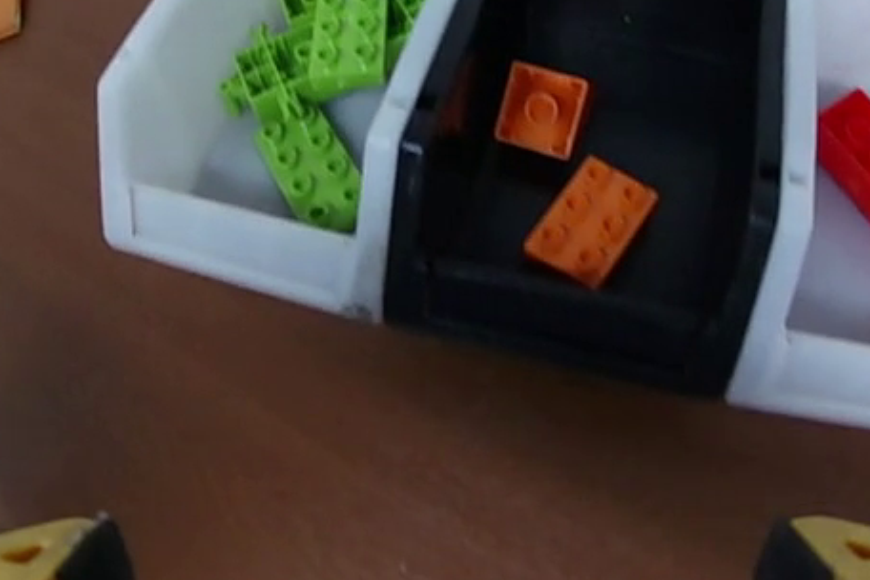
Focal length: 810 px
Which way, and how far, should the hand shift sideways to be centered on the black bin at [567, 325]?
right: 1.3 inches
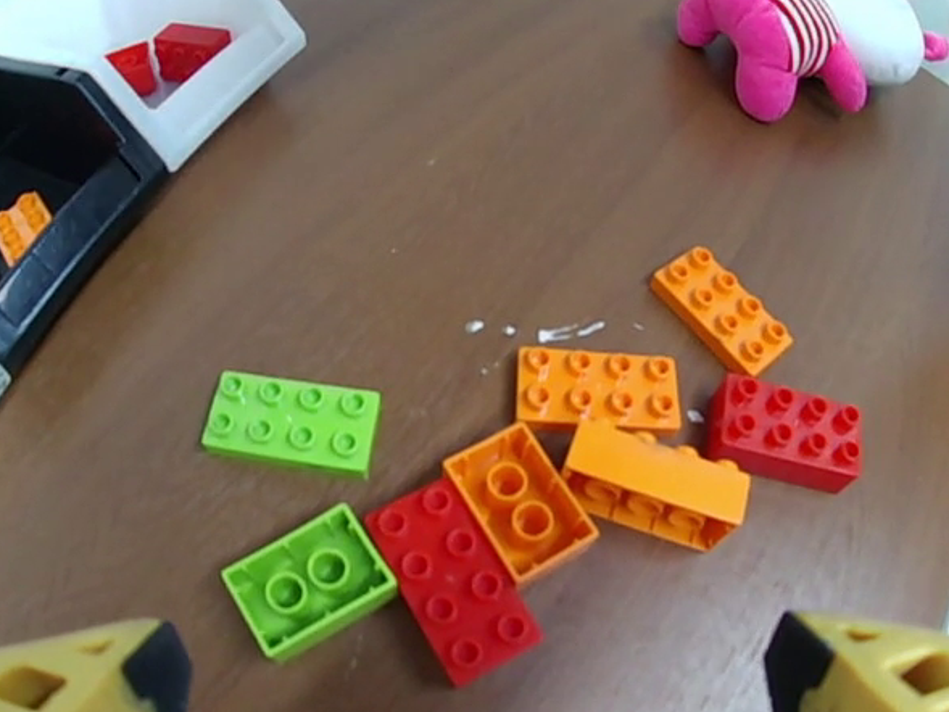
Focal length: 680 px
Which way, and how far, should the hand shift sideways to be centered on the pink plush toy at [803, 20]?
right: 8.4 inches
